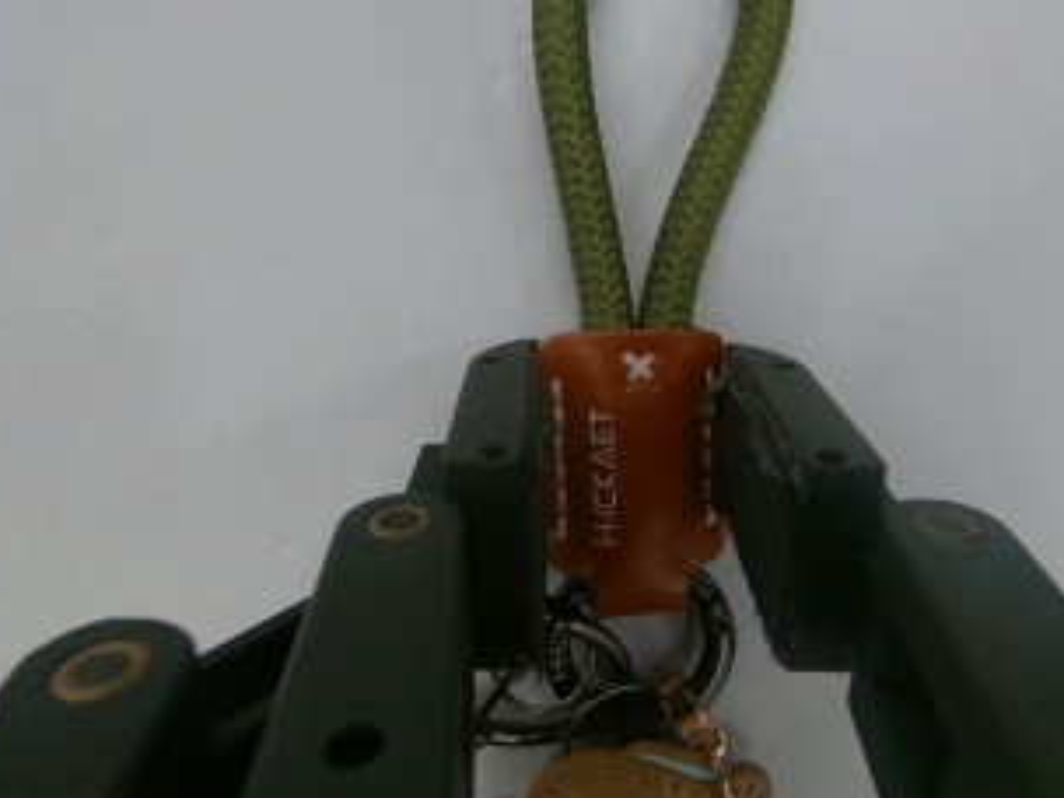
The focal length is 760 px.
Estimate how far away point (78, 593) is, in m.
0.112
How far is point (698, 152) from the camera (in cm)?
10.1
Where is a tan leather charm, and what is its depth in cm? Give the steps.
Pixel: (631, 792)
Edge pixels: (530, 791), (771, 791)
Size in pixels = 771 - 530 = 241 px
True size ~ 3.0 cm
Depth = focal length * true size / size in pixels = 760 * 3.0 / 241 = 9.5 cm
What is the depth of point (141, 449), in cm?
11.0
